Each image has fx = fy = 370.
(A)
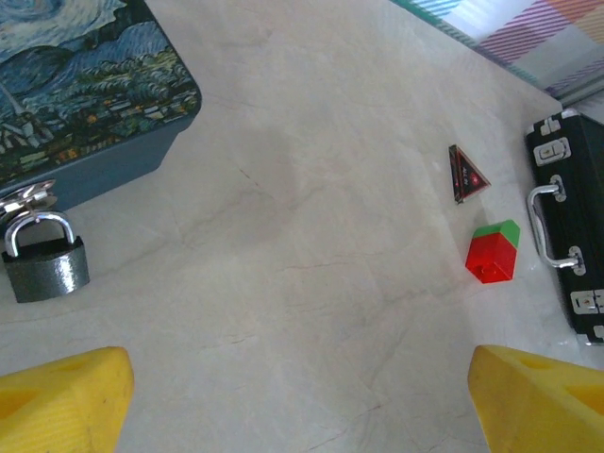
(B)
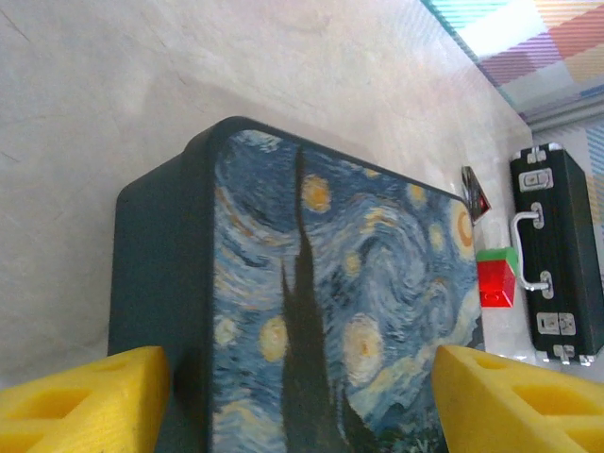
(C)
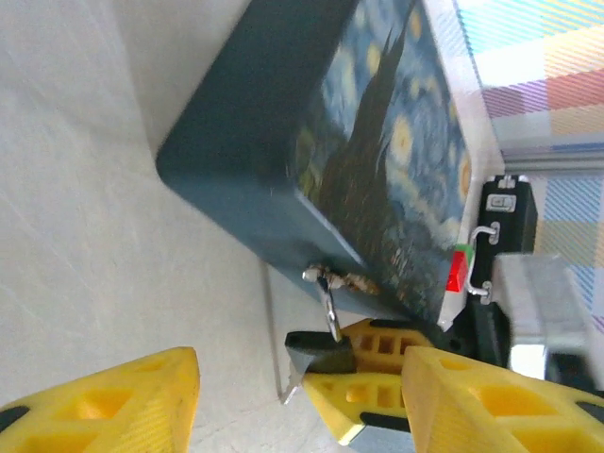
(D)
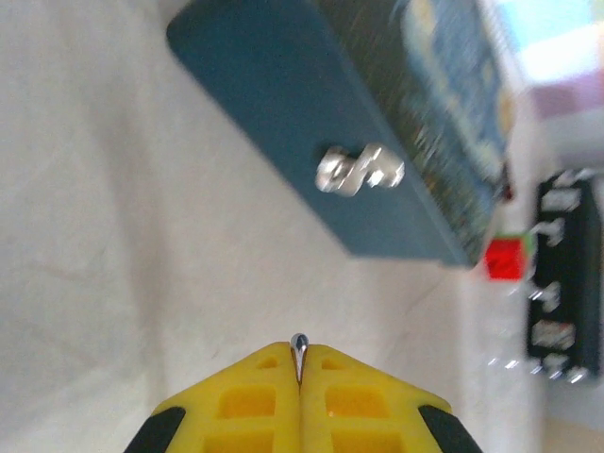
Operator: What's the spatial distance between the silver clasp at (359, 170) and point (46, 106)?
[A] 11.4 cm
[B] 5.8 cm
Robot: [A]
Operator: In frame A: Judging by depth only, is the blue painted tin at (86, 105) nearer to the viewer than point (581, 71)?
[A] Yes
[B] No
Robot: [A]
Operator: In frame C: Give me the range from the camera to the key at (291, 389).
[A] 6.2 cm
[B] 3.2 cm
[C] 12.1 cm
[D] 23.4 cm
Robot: [D]
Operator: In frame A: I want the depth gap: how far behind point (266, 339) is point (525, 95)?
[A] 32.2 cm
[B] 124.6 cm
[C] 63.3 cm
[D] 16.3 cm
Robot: [A]
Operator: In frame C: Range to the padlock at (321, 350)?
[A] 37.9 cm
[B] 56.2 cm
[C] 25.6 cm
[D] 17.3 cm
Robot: [D]
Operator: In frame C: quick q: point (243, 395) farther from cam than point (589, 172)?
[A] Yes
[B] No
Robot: [B]
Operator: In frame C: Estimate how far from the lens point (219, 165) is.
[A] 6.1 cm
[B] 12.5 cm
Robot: [B]
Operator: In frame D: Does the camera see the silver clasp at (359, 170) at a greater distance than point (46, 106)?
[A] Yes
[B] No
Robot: [A]
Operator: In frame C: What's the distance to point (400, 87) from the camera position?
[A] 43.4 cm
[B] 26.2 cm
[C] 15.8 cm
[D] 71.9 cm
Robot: [C]
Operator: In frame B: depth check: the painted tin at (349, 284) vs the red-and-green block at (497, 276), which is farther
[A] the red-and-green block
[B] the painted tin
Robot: [A]
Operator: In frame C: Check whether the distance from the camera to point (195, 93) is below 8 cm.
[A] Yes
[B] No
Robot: [B]
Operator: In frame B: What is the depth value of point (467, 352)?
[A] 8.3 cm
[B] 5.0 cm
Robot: [A]
